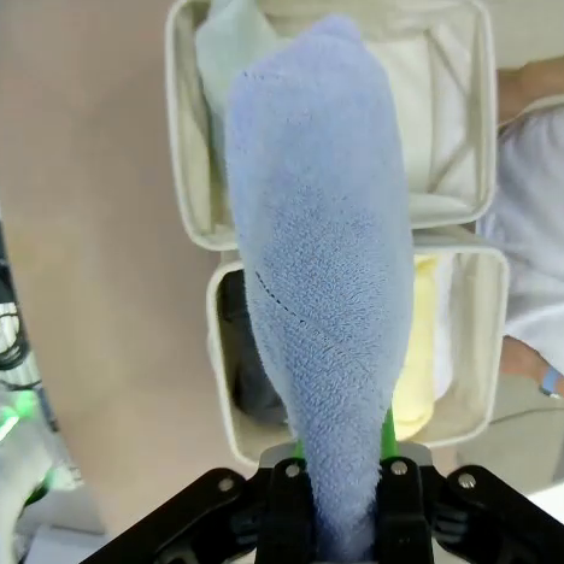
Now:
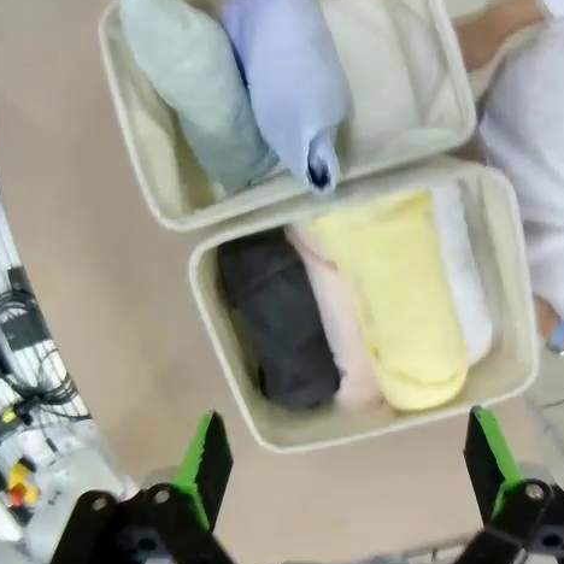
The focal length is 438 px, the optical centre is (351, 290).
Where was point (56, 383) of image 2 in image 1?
[1, 348]
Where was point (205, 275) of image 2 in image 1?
[217, 292]
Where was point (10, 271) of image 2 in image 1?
out of view
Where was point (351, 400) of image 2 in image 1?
hidden
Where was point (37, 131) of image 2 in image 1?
[49, 93]
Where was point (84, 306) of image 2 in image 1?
[61, 285]
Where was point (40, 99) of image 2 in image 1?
[60, 59]
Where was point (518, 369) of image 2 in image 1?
[469, 417]
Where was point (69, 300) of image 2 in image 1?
[45, 276]
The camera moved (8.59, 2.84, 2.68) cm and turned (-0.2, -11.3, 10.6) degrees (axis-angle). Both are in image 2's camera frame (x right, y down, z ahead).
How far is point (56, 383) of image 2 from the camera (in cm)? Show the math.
In image 1: (1, 348)
Lens distortion: too large to triangulate
Depth by eye ~ 67.1 cm
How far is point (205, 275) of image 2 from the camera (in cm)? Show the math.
In image 1: (217, 292)
Lens distortion: small
Corrected for the turn = (217, 292) rotated by (0.2, 11.3, -10.6) degrees = (309, 306)
Shift in x = 309 - 205 = 104 px
Pixels from centre = 309 - 351 = -42 px
Depth = (focal length * move right - pixels from centre * move ahead) / shift = (438 * 8.59 - (-42) * 2.68) / 104 = (3762.42 - (-112.56)) / 104 = 3874.98 / 104 = 37.3 cm
